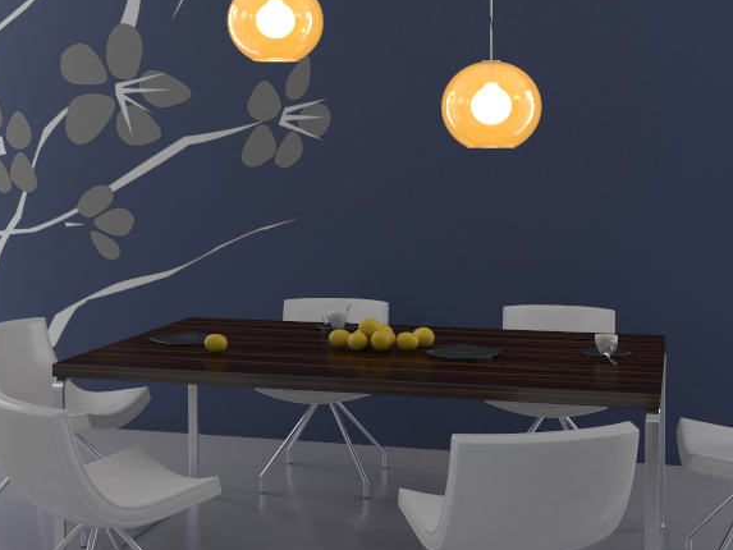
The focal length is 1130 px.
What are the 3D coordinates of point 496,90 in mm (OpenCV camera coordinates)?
(449, -636, 3860)

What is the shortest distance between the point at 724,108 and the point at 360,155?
5.90 feet

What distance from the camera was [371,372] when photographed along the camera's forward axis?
378 cm

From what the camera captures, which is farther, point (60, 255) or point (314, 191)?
point (60, 255)

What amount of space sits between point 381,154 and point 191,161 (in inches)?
41.2

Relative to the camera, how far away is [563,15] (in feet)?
17.7

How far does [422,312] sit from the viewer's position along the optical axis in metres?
5.76

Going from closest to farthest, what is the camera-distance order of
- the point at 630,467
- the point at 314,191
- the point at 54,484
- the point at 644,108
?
the point at 630,467 < the point at 54,484 < the point at 644,108 < the point at 314,191

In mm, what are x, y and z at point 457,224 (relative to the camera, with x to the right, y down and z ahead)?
(454, -253, 5660)

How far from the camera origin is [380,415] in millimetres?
5874

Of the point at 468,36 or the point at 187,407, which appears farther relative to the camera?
the point at 187,407

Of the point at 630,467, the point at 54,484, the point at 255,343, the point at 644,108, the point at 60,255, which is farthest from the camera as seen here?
the point at 60,255

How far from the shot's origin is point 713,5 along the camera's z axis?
17.1 ft

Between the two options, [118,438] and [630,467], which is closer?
[630,467]

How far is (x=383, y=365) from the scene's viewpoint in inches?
154

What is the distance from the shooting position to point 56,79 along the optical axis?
618 centimetres

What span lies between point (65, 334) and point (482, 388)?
3.41m

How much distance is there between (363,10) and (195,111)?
1055 mm

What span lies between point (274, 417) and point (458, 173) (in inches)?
63.8

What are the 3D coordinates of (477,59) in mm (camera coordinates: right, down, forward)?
(550, -1065, 5540)

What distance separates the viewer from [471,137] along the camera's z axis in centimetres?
394

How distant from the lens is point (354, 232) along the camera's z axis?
19.1 ft

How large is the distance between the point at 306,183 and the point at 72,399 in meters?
1.69
